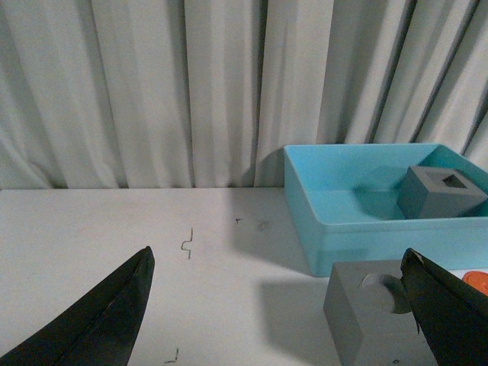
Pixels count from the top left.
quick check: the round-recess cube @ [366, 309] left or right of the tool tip right
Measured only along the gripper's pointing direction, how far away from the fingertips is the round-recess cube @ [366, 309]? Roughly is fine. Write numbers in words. one hundred thirteen millimetres
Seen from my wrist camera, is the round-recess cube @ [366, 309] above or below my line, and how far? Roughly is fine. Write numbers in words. one hundred seventy-five millimetres down
